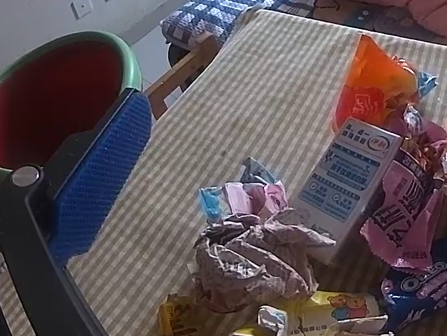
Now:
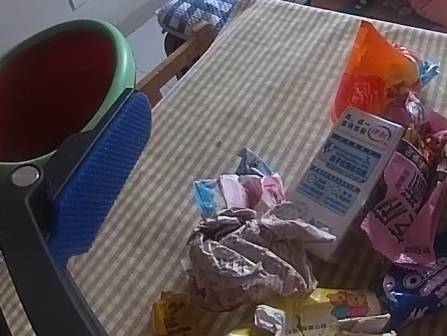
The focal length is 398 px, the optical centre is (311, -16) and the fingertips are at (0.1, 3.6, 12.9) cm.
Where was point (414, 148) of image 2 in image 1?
[411, 157]
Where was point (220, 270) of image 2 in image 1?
[226, 272]
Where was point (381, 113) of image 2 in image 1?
[381, 123]
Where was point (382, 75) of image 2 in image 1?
[381, 86]
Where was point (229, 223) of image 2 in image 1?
[234, 228]
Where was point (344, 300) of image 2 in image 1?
[344, 303]
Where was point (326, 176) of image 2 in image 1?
[327, 184]
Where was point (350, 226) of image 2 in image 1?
[349, 232]
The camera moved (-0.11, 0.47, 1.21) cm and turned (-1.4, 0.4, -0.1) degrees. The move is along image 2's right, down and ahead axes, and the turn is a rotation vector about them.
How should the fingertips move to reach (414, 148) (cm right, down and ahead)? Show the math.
In image 1: (411, 157)
Lens distortion: too large to triangulate
Estimated depth ~ 26.2 cm
Right of the camera ~ 7.4 cm
Down from the camera ~ 11.8 cm
Offset = (right, down, depth) - fingertips = (7.4, 11.8, 26.2) - (0.1, 3.6, 12.9) = (7.3, 8.2, 13.3) cm
Between the fingers? no
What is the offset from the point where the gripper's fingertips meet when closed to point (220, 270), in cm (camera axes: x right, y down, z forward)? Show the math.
In image 1: (226, 272)
Lens distortion: too large to triangulate
Estimated depth ~ 17.1 cm
Right of the camera ~ -4.9 cm
Down from the camera ~ 15.5 cm
Offset = (right, down, depth) - fingertips = (-4.9, 15.5, 17.1) - (0.1, 3.6, 12.9) = (-5.0, 11.9, 4.2) cm
Between the fingers? no
